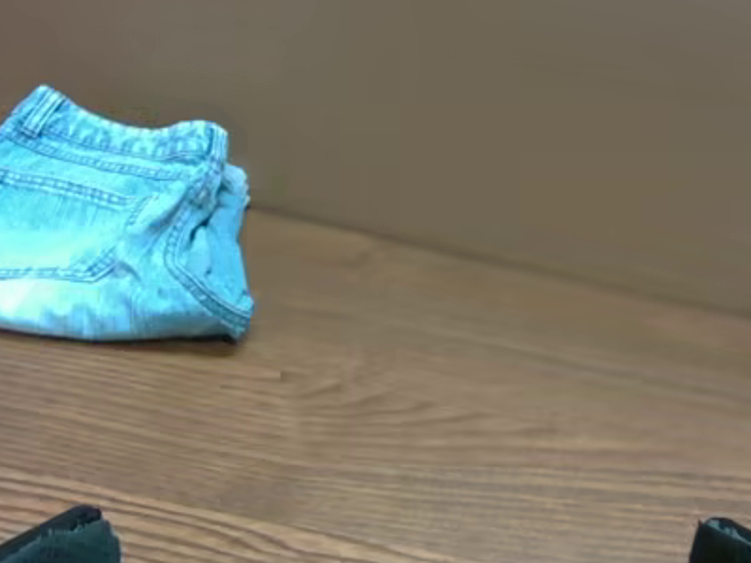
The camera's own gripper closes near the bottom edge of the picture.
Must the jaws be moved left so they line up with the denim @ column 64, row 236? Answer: Yes
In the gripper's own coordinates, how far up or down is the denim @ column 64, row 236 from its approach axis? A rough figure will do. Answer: Down by 0.06 metres
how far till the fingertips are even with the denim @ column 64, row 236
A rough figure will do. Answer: 0.35 metres
